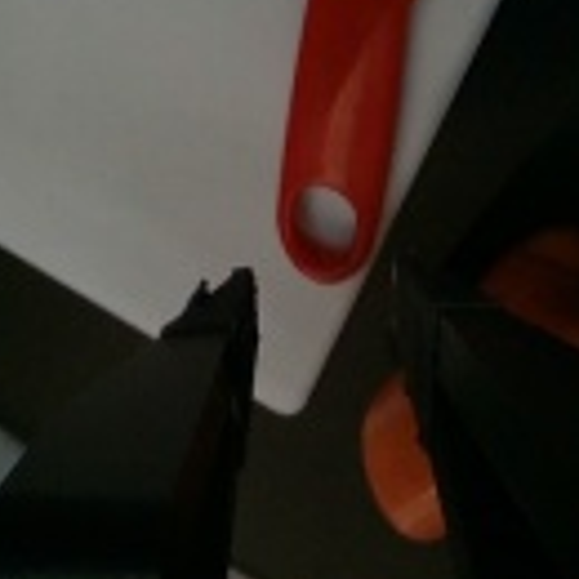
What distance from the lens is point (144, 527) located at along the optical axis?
0.074 m

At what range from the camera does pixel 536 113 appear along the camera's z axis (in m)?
0.181

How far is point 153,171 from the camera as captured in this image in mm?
191

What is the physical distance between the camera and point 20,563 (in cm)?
7.2

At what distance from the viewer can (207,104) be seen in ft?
0.567

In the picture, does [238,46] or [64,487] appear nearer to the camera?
[64,487]

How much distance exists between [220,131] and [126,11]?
0.032m

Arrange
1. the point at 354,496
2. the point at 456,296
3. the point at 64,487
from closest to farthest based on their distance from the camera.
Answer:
1. the point at 64,487
2. the point at 456,296
3. the point at 354,496

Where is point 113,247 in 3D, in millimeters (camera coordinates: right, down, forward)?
(-54, -10, 213)

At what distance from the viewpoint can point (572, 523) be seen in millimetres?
74

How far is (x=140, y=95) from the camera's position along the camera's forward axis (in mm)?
178

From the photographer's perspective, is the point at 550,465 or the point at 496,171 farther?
the point at 496,171

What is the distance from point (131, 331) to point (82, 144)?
2.69 inches

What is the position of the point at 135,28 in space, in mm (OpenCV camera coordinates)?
(-38, -48, 167)

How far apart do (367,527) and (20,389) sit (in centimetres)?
14.7

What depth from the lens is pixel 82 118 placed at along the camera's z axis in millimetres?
189

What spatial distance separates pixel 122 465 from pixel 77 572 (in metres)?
0.012

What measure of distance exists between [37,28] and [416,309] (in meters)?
0.115

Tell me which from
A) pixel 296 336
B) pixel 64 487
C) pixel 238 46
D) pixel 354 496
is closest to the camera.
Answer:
pixel 64 487

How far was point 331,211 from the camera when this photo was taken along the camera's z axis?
180mm

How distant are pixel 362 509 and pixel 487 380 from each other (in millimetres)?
178

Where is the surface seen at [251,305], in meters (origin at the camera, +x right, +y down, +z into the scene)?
(-0.007, 0.002, 0.138)
